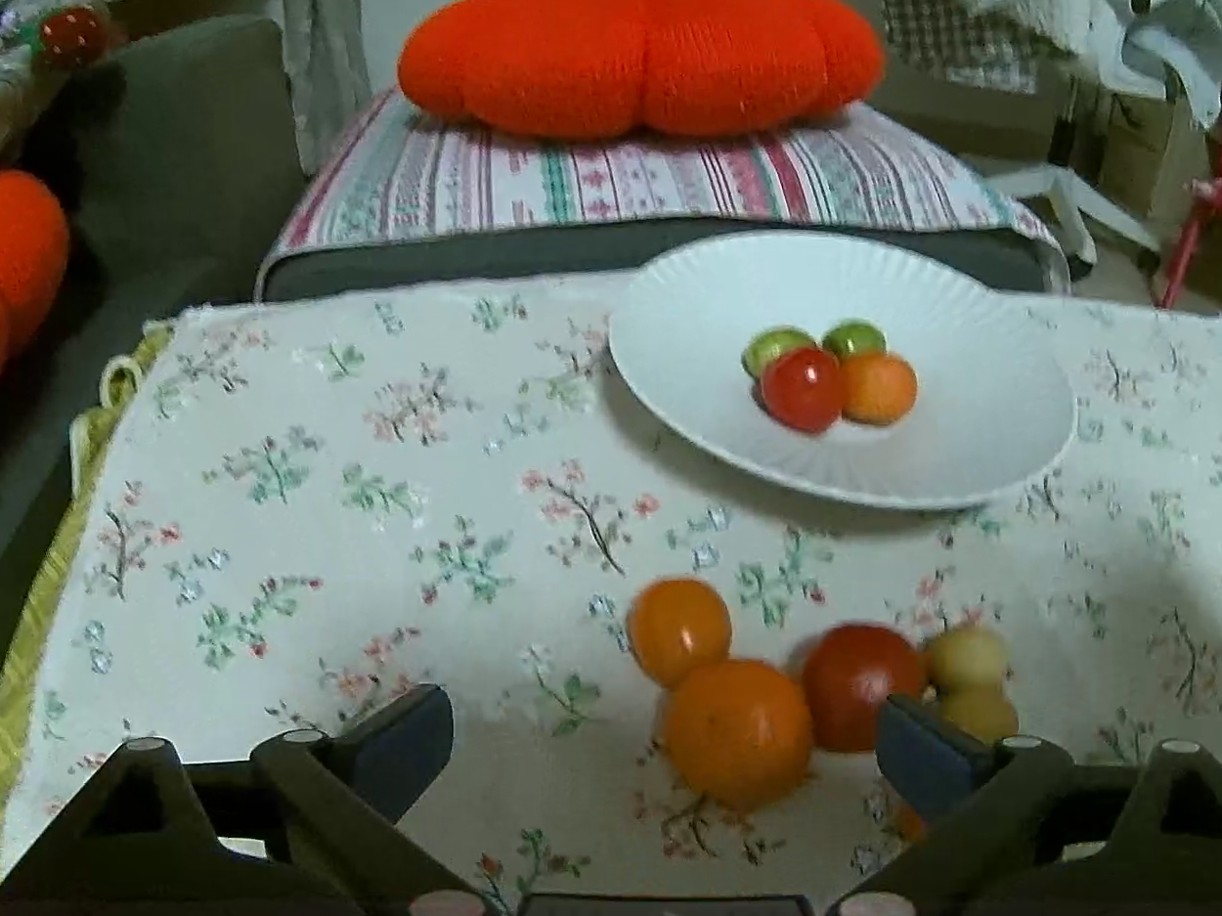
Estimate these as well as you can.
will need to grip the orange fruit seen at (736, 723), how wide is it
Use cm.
4.1 centimeters
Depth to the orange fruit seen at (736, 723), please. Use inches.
7.7 inches
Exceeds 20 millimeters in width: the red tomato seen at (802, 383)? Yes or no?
yes
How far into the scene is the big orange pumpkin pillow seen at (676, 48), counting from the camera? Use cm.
37.9 centimeters
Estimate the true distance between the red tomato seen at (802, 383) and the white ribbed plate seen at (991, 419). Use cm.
9.2 centimeters
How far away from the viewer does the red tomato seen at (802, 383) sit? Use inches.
11.8 inches
